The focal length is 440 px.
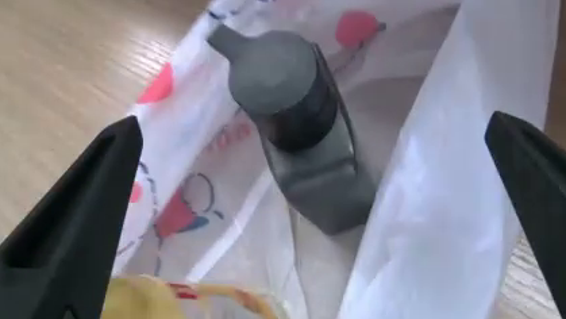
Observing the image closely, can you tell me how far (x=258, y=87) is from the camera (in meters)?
0.159

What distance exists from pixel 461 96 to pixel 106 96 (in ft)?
0.836

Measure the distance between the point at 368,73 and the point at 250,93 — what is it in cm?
12.5

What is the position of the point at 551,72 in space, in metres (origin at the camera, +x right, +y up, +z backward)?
(0.147, 0.048, -0.241)

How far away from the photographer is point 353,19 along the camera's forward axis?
23.6 centimetres

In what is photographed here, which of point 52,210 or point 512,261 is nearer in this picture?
point 52,210

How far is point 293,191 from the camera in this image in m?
0.186

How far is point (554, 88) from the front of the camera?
248 mm

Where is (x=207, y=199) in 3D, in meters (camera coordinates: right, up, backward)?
(-0.045, -0.024, -0.264)

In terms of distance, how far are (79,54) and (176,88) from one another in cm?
18.1

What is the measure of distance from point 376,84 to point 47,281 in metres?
0.222

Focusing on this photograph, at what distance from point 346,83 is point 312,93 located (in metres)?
0.118

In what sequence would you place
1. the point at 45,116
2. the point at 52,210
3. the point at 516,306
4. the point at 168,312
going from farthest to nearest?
the point at 45,116, the point at 516,306, the point at 168,312, the point at 52,210

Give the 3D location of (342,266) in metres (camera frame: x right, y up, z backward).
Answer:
(0.031, -0.055, -0.229)

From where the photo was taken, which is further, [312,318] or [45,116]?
[45,116]

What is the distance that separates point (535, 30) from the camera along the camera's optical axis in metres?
0.219

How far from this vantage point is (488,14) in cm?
18.7

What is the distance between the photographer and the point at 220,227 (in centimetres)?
25.7

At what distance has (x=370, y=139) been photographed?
0.252m

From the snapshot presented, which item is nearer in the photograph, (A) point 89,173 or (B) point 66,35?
(A) point 89,173

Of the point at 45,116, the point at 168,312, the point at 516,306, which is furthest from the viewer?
the point at 45,116

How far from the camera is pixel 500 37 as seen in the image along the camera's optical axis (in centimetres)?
19.5

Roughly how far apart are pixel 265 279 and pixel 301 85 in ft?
0.408
